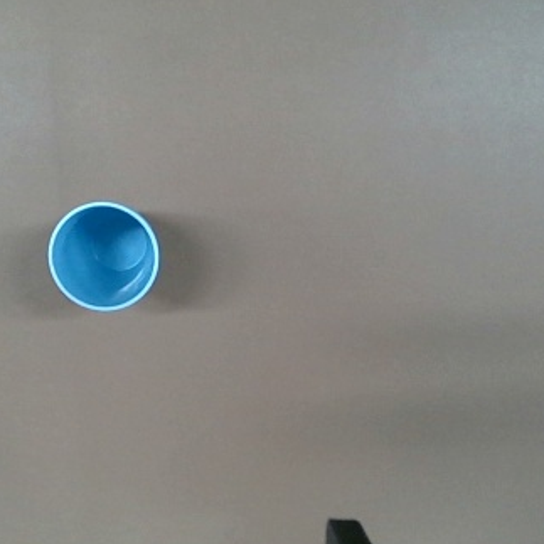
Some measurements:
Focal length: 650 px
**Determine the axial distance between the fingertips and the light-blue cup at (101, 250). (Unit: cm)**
The axial distance from the jaws to the light-blue cup at (101, 250) is 40.7 centimeters.

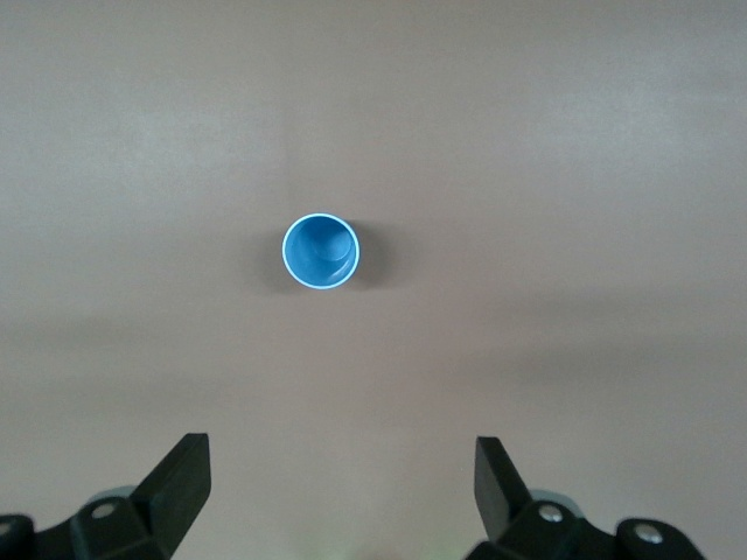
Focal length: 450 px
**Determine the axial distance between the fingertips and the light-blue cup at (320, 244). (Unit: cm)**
The axial distance from the jaws to the light-blue cup at (320, 244) is 40.6 centimeters.

